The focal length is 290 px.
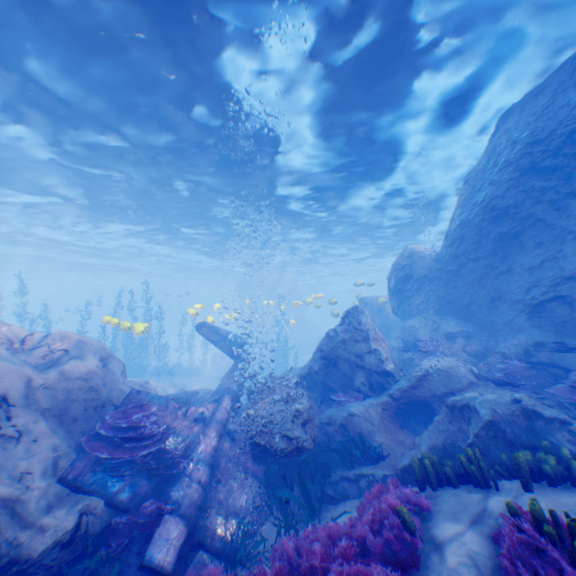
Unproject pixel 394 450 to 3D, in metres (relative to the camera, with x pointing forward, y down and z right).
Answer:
(8.01, 4.52, 2.97)

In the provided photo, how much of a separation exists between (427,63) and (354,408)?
36.9ft

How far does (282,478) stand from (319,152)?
44.3 ft

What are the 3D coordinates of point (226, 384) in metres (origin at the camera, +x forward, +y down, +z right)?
(9.64, 3.24, -2.06)

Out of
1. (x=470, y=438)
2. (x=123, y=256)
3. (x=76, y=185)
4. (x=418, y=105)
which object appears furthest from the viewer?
(x=123, y=256)

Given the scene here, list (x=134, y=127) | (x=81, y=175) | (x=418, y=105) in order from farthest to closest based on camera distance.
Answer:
(x=81, y=175) > (x=134, y=127) > (x=418, y=105)

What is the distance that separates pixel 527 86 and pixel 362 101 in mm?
5693

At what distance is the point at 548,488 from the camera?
16.2ft

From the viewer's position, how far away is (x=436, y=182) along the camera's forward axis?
16.9 m

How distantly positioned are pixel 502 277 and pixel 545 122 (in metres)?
5.21

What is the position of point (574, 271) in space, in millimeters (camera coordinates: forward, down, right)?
(9023, -522, 8981)

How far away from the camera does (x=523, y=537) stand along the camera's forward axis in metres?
3.56

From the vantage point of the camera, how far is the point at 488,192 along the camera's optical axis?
1084 cm

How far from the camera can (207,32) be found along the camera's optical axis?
8336 mm

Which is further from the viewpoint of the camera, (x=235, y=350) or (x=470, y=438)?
(x=235, y=350)

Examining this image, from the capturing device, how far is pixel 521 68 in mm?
9438

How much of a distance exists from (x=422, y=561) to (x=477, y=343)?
889 cm

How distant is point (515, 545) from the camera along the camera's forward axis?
351cm

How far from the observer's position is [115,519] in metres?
5.67

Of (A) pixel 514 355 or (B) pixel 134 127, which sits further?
(B) pixel 134 127

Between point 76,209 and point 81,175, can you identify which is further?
point 76,209

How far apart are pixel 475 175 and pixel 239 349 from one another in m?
12.4

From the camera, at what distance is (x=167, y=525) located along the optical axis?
561 centimetres
